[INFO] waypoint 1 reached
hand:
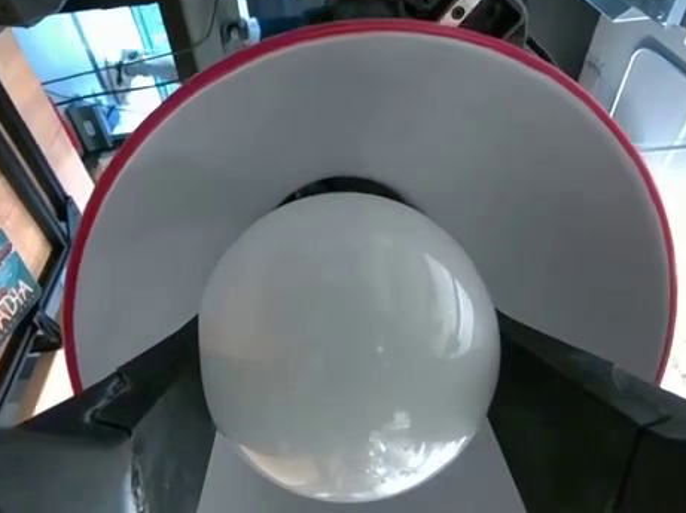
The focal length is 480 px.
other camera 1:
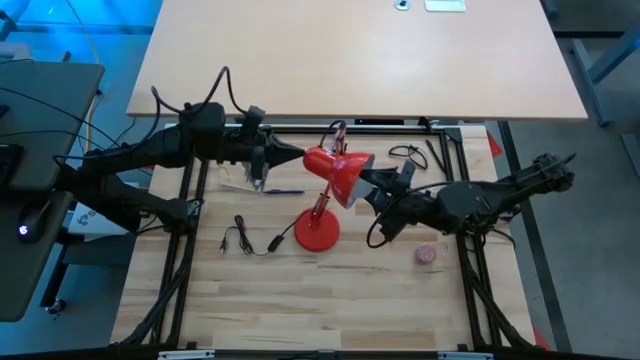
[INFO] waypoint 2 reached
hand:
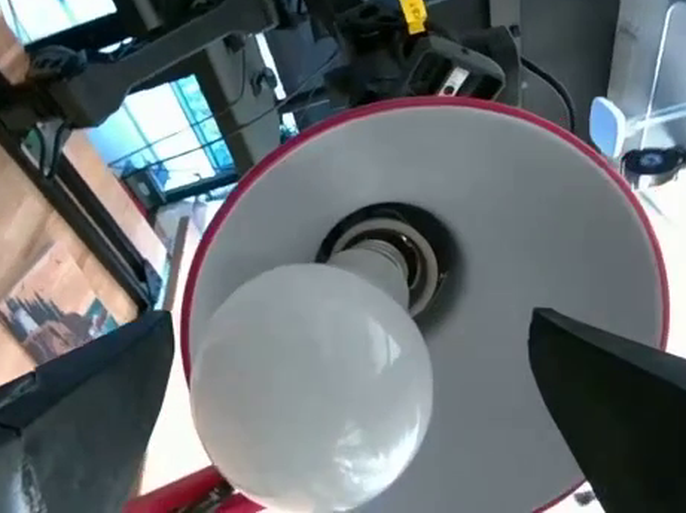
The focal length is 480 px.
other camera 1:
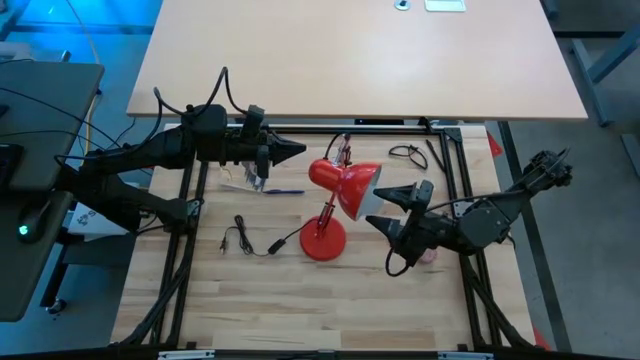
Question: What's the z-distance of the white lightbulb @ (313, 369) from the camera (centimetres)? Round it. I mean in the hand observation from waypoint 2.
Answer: about 9 cm

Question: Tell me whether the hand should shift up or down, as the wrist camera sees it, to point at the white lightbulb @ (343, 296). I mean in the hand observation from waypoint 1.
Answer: up

